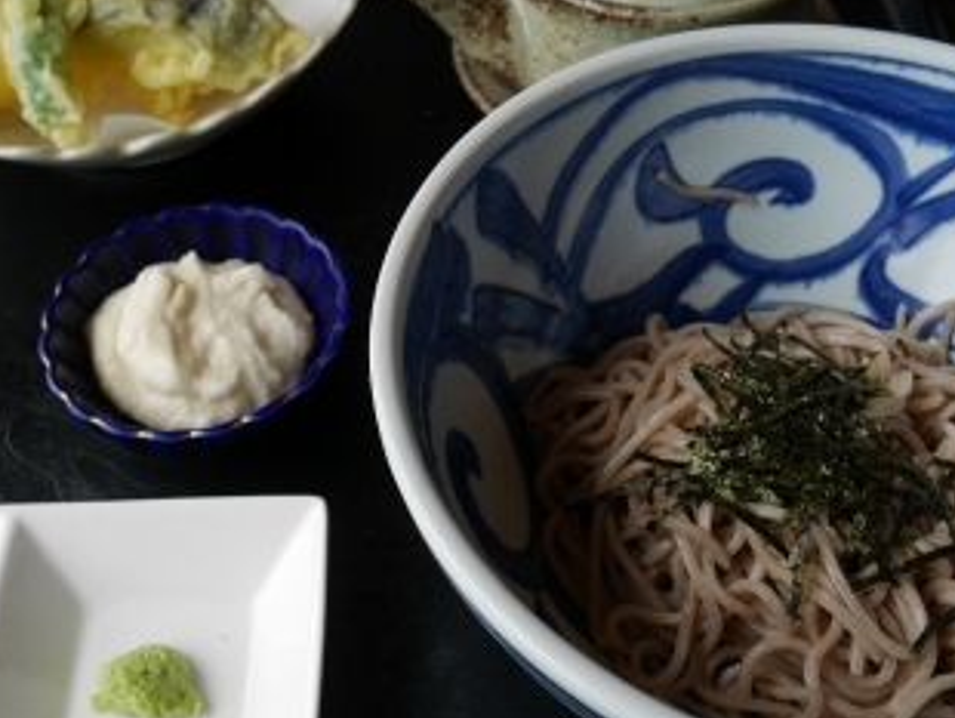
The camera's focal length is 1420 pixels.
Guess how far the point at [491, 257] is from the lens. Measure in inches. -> Somewhere near 14.5 inches.
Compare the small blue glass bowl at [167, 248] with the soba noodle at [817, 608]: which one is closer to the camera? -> The soba noodle sits closer.
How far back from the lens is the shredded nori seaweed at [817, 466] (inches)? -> The shredded nori seaweed at [817, 466] sits about 13.7 inches away.
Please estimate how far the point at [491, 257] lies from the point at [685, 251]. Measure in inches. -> Approximately 2.7 inches.
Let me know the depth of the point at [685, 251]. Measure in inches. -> It's 16.0 inches away.
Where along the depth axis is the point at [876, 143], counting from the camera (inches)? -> Maybe 15.5 inches.
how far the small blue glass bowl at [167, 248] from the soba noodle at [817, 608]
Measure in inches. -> It comes to 9.1 inches.
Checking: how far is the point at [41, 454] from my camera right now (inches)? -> 16.3 inches from the camera.
